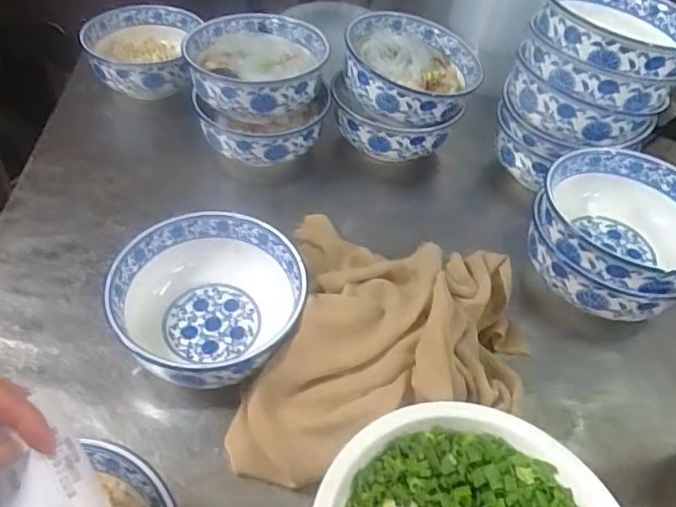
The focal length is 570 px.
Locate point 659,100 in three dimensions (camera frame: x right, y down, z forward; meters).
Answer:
(0.330, -0.159, 0.599)

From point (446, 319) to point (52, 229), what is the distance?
0.44m

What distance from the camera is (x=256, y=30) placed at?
2.349ft

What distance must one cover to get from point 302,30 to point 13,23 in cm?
99.6

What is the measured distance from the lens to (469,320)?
1.734ft

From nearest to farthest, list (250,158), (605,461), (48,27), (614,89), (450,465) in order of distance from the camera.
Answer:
(450,465) < (605,461) < (614,89) < (250,158) < (48,27)

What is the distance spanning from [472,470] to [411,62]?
456mm

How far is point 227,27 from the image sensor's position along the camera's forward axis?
715 millimetres

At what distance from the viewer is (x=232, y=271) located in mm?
572

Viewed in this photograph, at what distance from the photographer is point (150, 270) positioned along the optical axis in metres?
0.54

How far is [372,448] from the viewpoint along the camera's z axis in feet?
1.42

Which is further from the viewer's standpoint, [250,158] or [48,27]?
[48,27]

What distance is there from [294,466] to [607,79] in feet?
1.55

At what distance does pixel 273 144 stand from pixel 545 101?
0.30 metres

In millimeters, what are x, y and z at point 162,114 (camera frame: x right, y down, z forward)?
(-258, -204, 824)

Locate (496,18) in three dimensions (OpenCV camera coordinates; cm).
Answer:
(23.1, -34.4, 83.2)

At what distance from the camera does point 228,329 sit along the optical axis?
0.55m

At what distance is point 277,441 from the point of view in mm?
463

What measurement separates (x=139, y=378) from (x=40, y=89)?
115.2 cm

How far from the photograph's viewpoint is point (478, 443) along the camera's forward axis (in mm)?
448

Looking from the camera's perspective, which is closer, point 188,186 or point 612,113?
point 612,113

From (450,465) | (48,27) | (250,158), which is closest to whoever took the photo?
(450,465)

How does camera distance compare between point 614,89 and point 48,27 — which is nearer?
point 614,89
